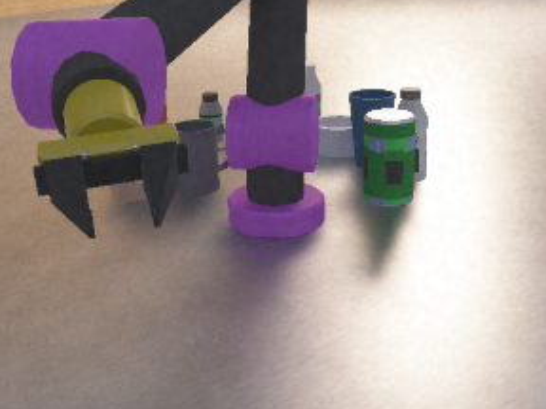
<question>How far back from the lens is the can at (389, 158)? I need it in cm.</question>
<answer>94 cm</answer>
<question>Out of the mug at (200, 158) and the point at (169, 36), which is closer in?</question>
<answer>The point at (169, 36)</answer>
<question>Could you work out the distance between the mug at (200, 158) and the can at (389, 158)? I need it in cm.</question>
<answer>26 cm</answer>
<question>Pick the nearer of the point at (325, 118) and the point at (372, 131).</question>
<answer>The point at (372, 131)</answer>
<question>Tell me how far it is between the point at (124, 25) and the point at (169, 36). I need it in cm.</question>
<answer>8 cm</answer>
<question>Using depth, how far is the point at (201, 175) from the point at (372, 154)? I need it in cm.</question>
<answer>24 cm</answer>
<question>What's farther from the viewpoint: the point at (218, 186) or the point at (124, 25)?</question>
<answer>The point at (218, 186)</answer>
<question>What's the length of the vector from the point at (218, 186) to the point at (372, 131)? I need it in cm.</question>
<answer>25 cm</answer>
